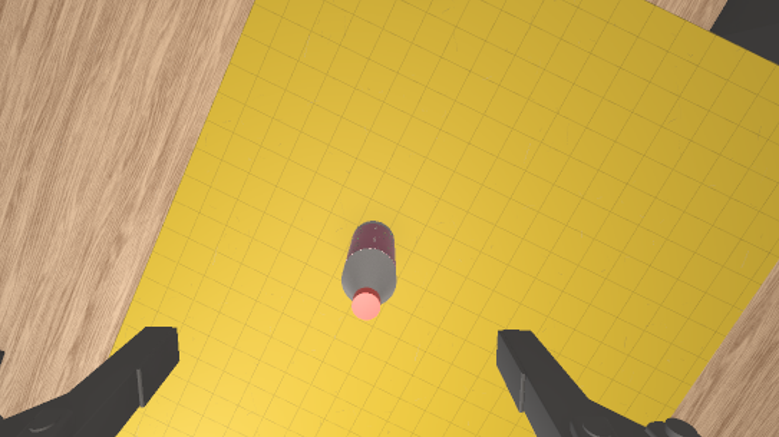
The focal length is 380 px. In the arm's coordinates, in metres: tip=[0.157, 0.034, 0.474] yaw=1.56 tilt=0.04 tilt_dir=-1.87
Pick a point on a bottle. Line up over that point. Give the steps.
Bottle: at (370, 268)
Spot straight below the gripper: (378, 155)
Offset right in the picture ≈ -0.005 m
Offset up in the picture ≈ -0.112 m
Picture right, in the arm's axes = (cos(yaw), sin(yaw)) = (cos(1.56), sin(1.56)) = (0.011, 1.000)
Picture up, in the arm's axes = (-sin(yaw), cos(yaw)) = (-1.000, 0.011)
Move = offset right · picture right + offset up · picture up = -0.005 · (0.011, 1.000) + (-0.112) · (-1.000, 0.011) = (0.112, -0.006) m
Goal = tip + move = (0.157, 0.034) + (0.112, -0.006) = (0.269, 0.028) m
Distance to move = √(0.112² + (-0.006)²) = 0.112 m
Lined up to begin with (within 0.02 m)? 0.112 ≥ 0.02, so no
